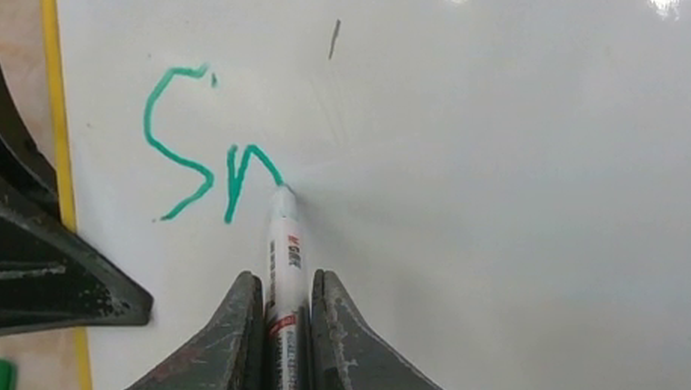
If you stretched a string from the board located at (578, 130) straight to the green marker located at (285, 260), how long would it be? about 0.084m
If you stretched a string from the point at (532, 247) straight to the point at (292, 324), how long would it be? about 0.092m
If you stretched a string from the point at (548, 174) straight to the point at (588, 316), how long would it be? about 0.045m
If you stretched a string from the point at (418, 91) straight to the point at (26, 44), how long would it be? about 0.423m
